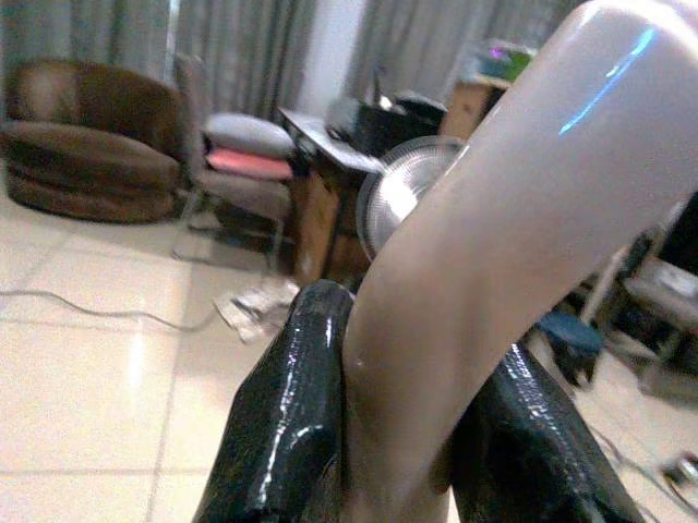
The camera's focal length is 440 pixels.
As far as I can tell, the point at [346, 490] is 3 inches from the camera.
The distance from the camera to the dustpan at [491, 218] is 2 inches.
The depth of the point at [462, 287] is 2 inches.
